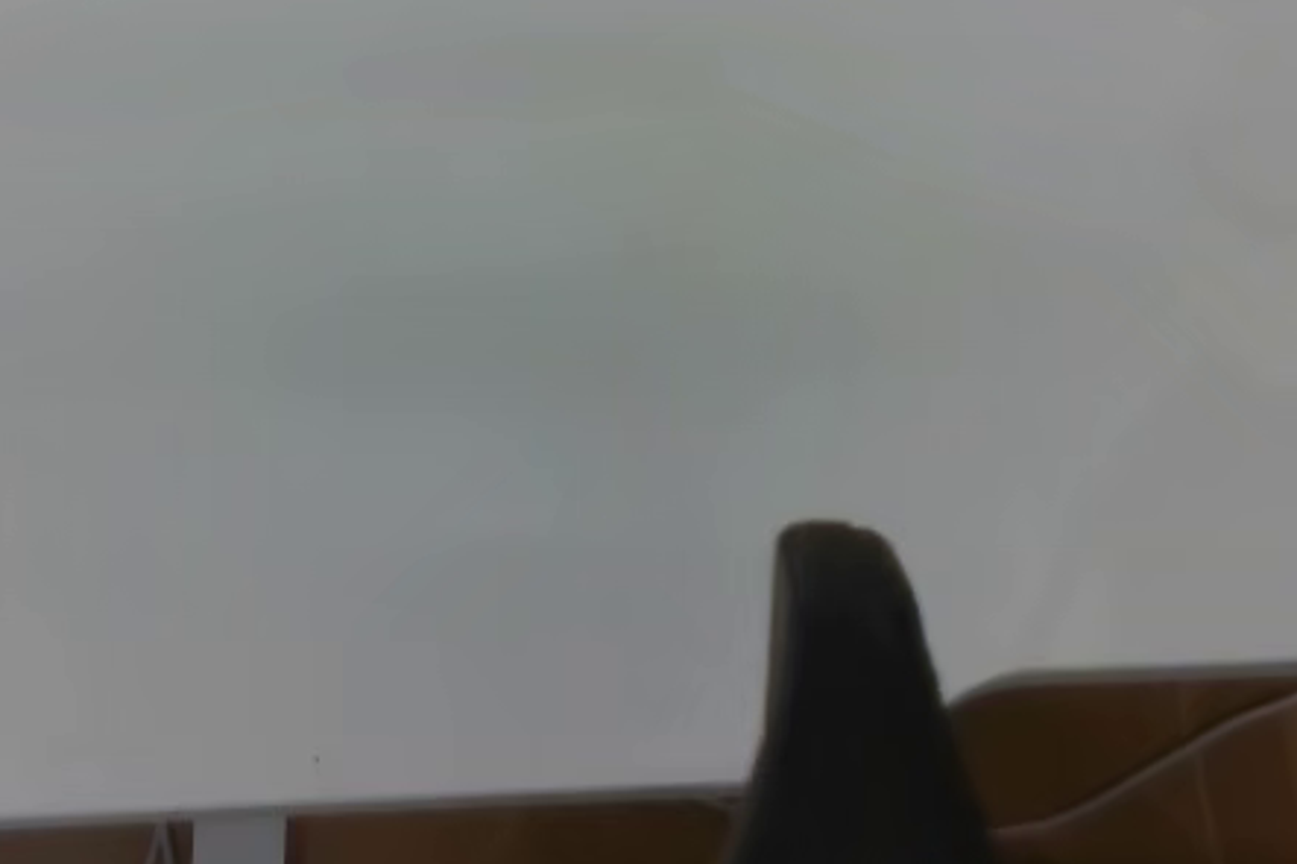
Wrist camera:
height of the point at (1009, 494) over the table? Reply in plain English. It's 0.0cm up.
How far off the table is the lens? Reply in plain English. The camera is at 45.5cm.
